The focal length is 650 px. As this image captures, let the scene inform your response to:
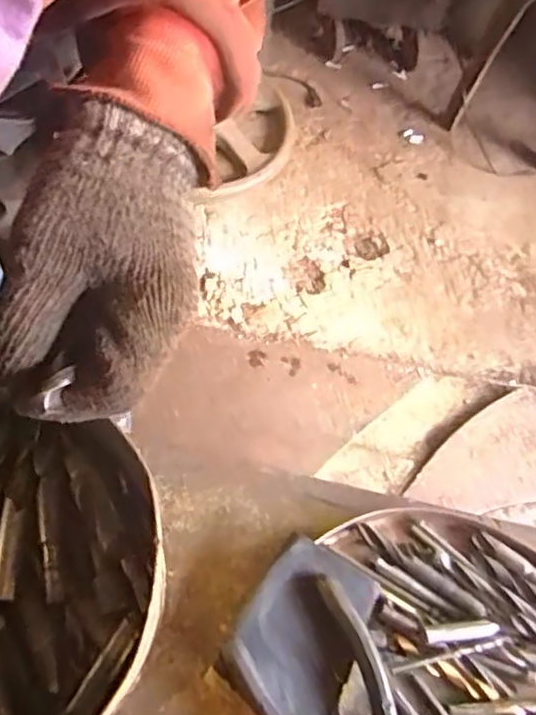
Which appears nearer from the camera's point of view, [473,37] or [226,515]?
[226,515]

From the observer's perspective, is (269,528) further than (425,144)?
No

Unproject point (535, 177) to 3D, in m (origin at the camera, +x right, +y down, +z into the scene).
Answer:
(0.592, -0.402, 1.532)

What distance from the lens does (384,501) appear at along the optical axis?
0.407m

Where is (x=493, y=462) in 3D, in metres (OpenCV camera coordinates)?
(0.393, 0.186, 1.188)

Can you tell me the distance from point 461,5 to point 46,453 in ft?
4.672

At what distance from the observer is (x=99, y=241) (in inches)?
10.31

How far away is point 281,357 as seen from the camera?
1245mm

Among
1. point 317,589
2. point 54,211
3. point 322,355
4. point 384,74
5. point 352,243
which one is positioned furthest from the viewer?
point 384,74

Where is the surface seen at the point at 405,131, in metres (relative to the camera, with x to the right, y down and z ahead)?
(0.315, -0.527, 1.572)

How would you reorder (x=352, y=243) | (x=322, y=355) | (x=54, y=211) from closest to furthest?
1. (x=54, y=211)
2. (x=322, y=355)
3. (x=352, y=243)

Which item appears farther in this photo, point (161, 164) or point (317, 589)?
point (317, 589)

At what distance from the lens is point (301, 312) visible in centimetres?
133.1

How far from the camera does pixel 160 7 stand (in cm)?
27.8

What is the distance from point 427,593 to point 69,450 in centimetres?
21.9

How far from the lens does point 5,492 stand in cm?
34.7

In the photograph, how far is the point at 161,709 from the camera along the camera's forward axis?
333 mm

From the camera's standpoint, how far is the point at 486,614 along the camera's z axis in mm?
374

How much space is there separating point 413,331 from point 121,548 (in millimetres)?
1054

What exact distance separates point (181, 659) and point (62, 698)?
0.065 m

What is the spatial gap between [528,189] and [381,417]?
67.7 centimetres

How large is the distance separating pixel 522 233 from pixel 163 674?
4.429ft

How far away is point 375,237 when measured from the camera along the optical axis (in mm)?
1437
